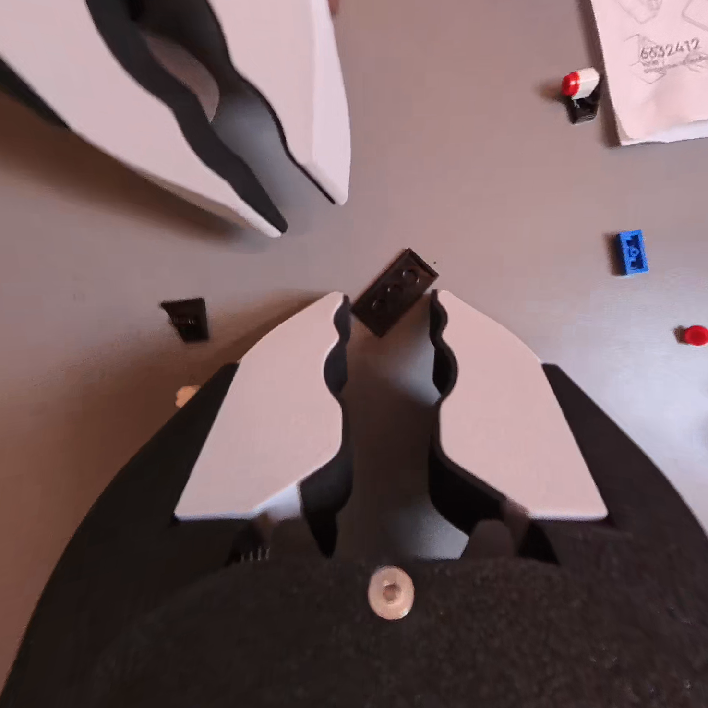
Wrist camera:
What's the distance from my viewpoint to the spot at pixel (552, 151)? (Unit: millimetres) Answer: Approx. 137 millimetres.
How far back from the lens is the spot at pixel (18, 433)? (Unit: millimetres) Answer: Approx. 161 millimetres.
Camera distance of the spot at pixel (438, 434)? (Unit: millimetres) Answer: Approx. 76 millimetres.
